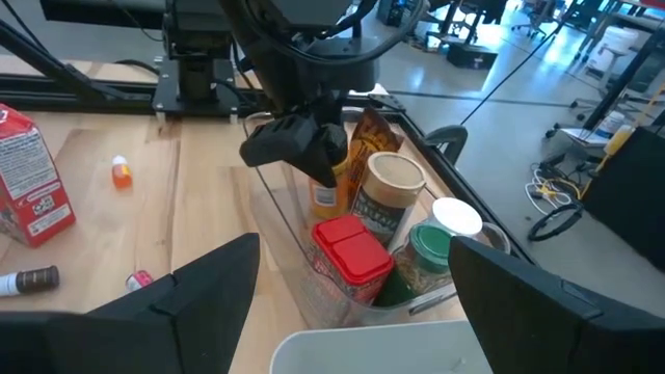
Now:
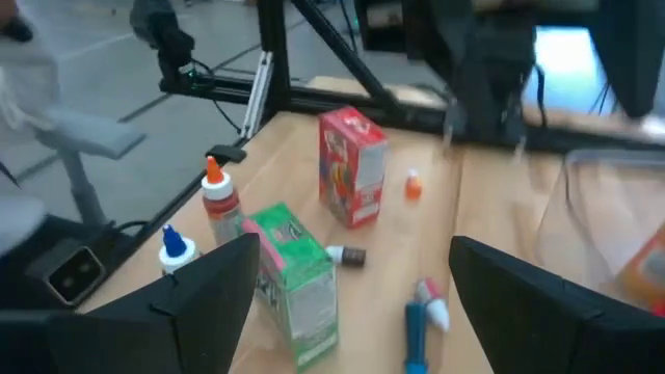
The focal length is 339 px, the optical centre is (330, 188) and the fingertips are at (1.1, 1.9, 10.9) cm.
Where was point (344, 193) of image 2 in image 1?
[4, 205]
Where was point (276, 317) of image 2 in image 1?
out of view
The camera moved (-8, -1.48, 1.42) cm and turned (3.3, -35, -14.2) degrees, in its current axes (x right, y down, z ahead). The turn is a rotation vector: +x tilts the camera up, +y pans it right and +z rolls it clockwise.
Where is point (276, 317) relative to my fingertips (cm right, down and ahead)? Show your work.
Same point in image 1: out of view, so can't triangulate
Depth ≈ 24.9 cm
Right of the camera = (x − centre x) × depth / focal length = (276 − 330) × 24.9 / 339 = -4.0 cm
Down from the camera = (y − centre y) × depth / focal length = (317 − 188) × 24.9 / 339 = 9.5 cm
Offset = (right, down, depth) − fingertips = (-4.0, 9.5, 24.9) − (1.1, 1.9, 10.9) = (-5.1, 7.6, 14.0) cm
Would closing now pinch that exact spot? no
